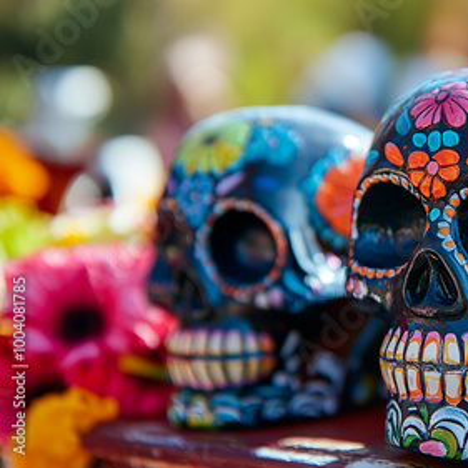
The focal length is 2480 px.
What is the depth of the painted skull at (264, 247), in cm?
89.1
